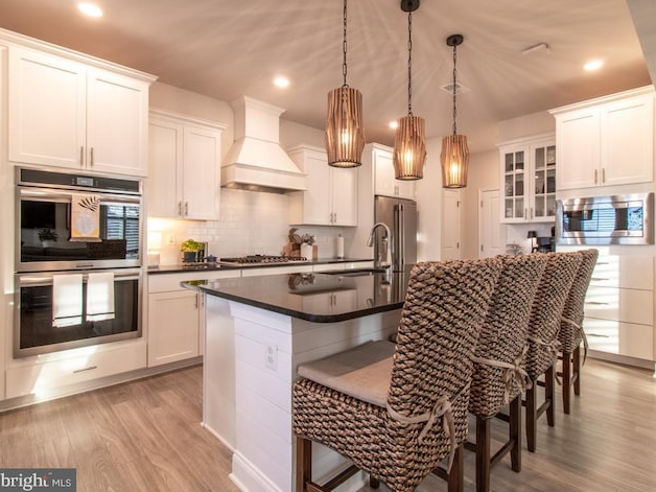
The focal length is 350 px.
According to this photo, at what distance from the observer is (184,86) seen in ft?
12.5

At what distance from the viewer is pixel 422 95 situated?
4028 millimetres

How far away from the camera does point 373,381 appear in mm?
1186

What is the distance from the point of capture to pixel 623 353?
3.39m

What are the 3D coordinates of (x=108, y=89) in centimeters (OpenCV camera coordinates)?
(-175, -125, 283)

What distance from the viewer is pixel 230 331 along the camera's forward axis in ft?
6.23

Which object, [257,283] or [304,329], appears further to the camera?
[257,283]

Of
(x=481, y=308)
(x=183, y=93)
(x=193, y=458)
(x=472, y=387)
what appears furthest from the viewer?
(x=183, y=93)

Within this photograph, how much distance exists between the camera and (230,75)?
11.7 ft

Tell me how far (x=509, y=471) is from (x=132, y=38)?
13.0ft

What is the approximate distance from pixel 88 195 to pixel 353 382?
256cm

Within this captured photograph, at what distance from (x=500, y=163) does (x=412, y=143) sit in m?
3.16

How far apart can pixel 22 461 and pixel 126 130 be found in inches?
92.2

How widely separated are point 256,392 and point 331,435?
1.70ft

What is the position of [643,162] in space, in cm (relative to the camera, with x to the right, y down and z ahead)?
(293, -77, 328)

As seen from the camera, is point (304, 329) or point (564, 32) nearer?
point (304, 329)

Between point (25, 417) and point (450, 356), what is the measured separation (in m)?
2.81

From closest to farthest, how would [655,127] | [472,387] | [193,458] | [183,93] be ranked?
1. [472,387]
2. [193,458]
3. [655,127]
4. [183,93]

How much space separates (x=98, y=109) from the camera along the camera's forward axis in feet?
9.14

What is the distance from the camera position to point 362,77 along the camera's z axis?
3.59m

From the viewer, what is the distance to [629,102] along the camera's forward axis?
334cm

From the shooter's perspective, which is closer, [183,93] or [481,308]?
[481,308]

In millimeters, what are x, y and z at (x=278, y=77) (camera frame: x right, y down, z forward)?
(-503, -1712, 3604)
